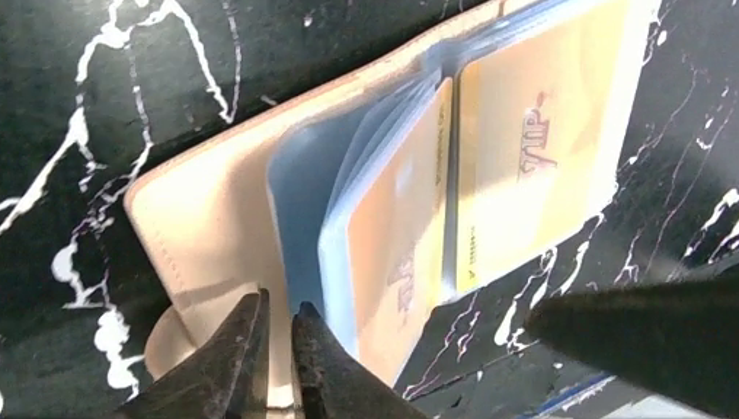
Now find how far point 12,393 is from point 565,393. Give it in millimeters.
310 mm
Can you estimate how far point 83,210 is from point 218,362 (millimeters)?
52 mm
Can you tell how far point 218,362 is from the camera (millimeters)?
96 mm
